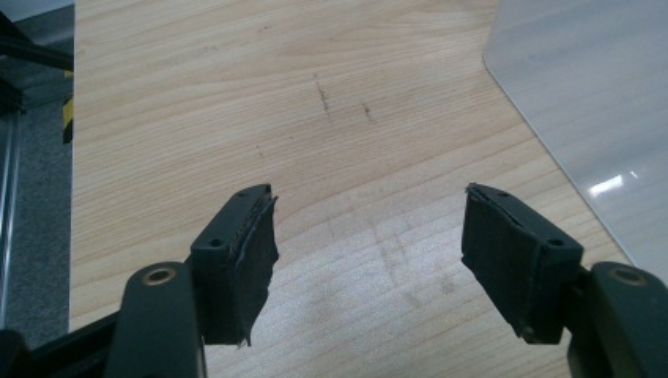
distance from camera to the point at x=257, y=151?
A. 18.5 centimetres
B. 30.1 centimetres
A
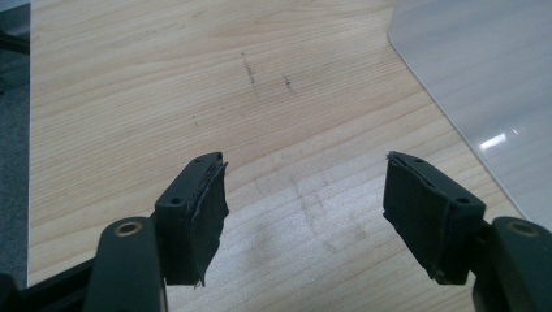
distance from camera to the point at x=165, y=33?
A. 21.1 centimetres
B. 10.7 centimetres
A
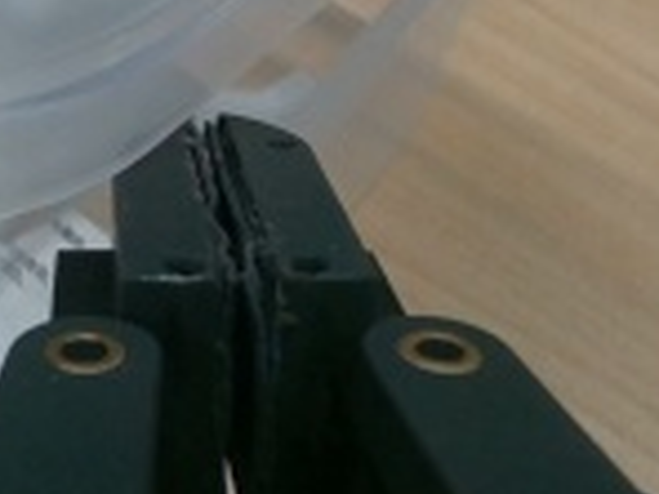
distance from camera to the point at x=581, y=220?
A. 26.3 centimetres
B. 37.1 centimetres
A
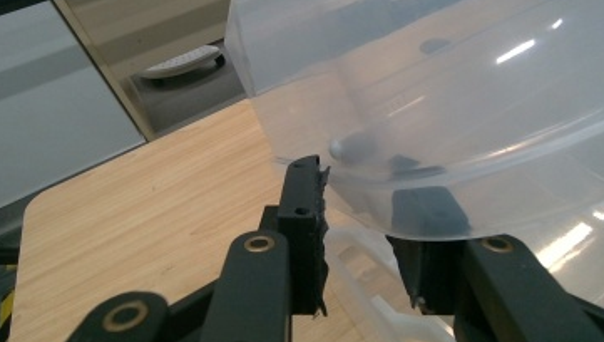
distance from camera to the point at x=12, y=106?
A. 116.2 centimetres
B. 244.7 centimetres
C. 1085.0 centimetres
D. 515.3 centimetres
A
